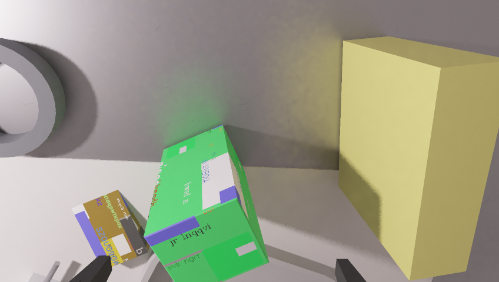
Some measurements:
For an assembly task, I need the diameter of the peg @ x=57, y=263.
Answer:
roughly 0.006 metres
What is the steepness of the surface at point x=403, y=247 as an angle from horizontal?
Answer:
roughly 90 deg
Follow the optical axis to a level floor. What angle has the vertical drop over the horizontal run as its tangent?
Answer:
roughly 66 deg
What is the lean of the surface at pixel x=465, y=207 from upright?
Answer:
roughly 90 deg
